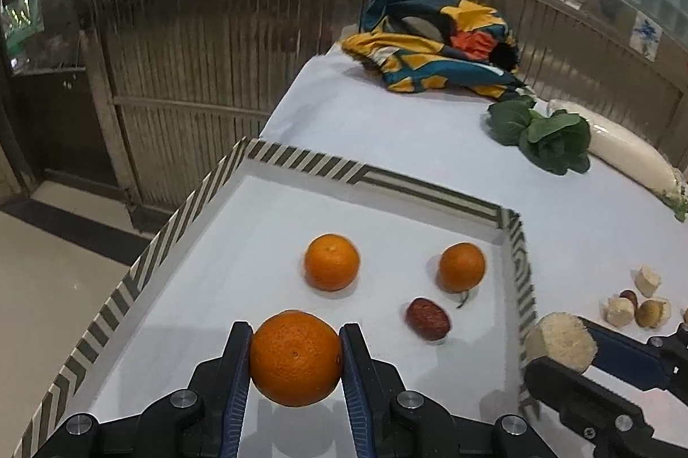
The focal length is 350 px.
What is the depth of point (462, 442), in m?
0.066
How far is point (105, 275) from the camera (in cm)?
117.6
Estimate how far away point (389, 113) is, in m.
0.386
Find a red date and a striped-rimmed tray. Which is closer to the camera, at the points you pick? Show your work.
Red date: pixel (428, 318), depth ≈ 18.8 cm
Striped-rimmed tray: pixel (377, 174), depth ≈ 24.9 cm
Depths: 18.8 < 24.9
Closer to the camera: red date
